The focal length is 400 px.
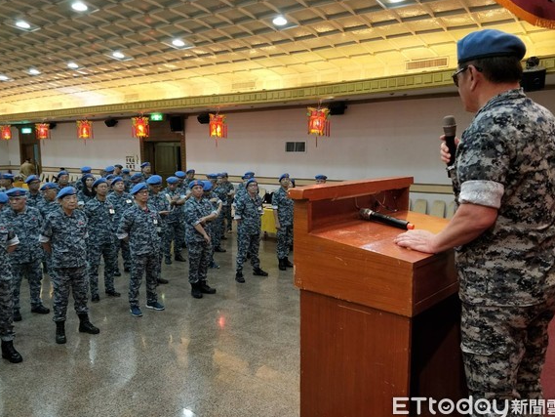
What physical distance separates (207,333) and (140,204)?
1.77 meters

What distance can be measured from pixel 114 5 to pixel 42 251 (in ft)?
13.3

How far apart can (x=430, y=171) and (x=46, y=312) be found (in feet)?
25.7

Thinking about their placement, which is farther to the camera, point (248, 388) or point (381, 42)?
point (381, 42)

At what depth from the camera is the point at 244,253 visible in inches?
249

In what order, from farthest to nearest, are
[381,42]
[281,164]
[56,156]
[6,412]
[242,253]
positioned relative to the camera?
[56,156], [281,164], [381,42], [242,253], [6,412]

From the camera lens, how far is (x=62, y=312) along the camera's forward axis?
4.08 m

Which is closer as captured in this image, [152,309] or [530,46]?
[152,309]

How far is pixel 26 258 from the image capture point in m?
4.73

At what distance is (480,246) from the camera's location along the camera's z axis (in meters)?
1.15

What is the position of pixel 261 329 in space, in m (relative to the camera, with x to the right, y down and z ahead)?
(-0.17, 1.31, 4.32)

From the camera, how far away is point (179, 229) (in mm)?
7724

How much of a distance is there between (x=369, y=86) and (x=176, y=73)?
17.9 feet

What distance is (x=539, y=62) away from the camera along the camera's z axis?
244 inches

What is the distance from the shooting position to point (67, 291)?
413 cm

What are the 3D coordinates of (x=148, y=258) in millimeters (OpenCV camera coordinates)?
(-1558, 602, 4807)

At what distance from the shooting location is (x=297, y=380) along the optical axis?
325 cm

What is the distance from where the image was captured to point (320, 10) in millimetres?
6242

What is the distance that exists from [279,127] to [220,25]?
4418 millimetres

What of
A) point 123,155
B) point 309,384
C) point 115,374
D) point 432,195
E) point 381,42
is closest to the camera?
point 309,384

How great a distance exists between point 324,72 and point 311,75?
1.24 ft

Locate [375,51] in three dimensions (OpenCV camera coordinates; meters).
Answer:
(2.00, -3.23, 8.13)

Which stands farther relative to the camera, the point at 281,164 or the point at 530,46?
the point at 281,164
